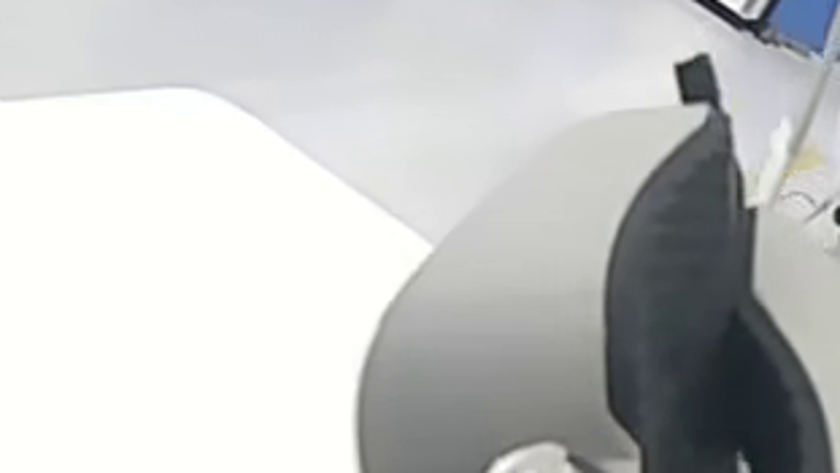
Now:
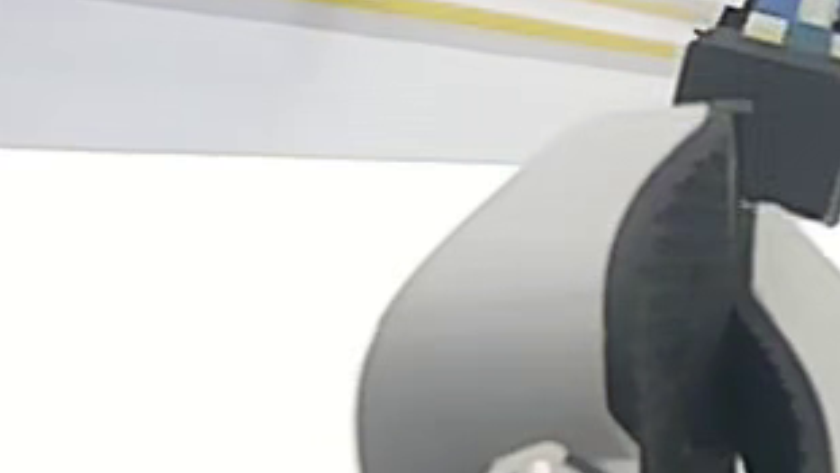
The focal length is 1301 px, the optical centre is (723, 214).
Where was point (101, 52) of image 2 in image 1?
out of view
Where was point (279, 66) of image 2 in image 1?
out of view
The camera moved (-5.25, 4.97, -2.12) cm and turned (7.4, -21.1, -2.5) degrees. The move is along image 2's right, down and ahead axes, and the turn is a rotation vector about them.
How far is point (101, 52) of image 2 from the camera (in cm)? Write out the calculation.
Same point in image 1: out of view, so can't triangulate
Depth by eye ≈ 189.0 cm
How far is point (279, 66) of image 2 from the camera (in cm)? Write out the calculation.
Same point in image 1: out of view, so can't triangulate
Depth by eye ≈ 216.9 cm
